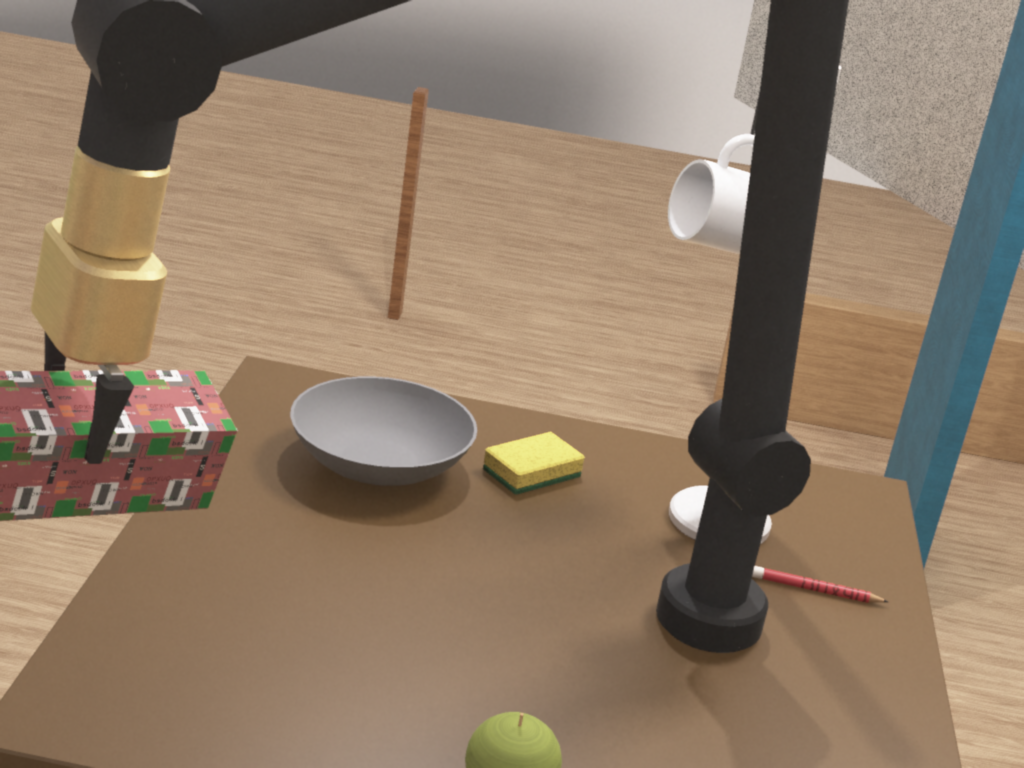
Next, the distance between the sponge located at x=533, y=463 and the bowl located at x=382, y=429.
0.17 m
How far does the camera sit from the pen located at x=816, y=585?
1.41 m
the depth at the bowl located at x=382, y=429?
1.56 m
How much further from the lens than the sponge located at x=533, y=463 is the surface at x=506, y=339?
2.56 m
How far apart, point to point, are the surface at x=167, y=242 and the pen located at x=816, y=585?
3.23 m
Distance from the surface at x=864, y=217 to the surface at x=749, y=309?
4.38 m
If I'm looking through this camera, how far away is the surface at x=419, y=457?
1.53 m
